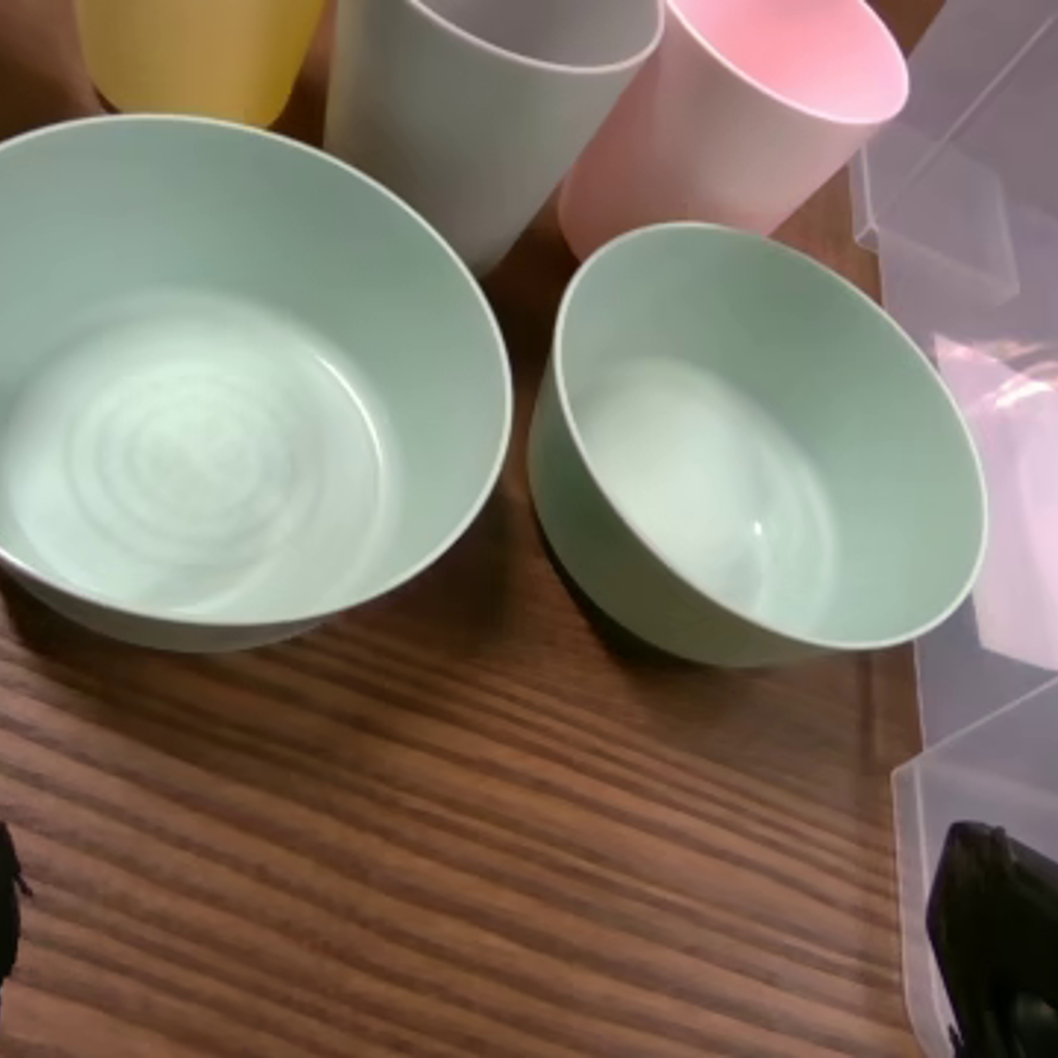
Does the pale green cup at pixel [762, 509] have a width below 26 centimeters?
(1) No
(2) Yes
Answer: (2) Yes
In which horizontal direction must the pink cup at pixel [777, 57] be translated to be centred in the frame?
(1) left
(2) right
Answer: (1) left
Down or up in the picture: which way must the pink cup at pixel [777, 57] go to end up at the pale green cup at pixel [762, 509]?
(1) down
(2) up
Answer: (1) down
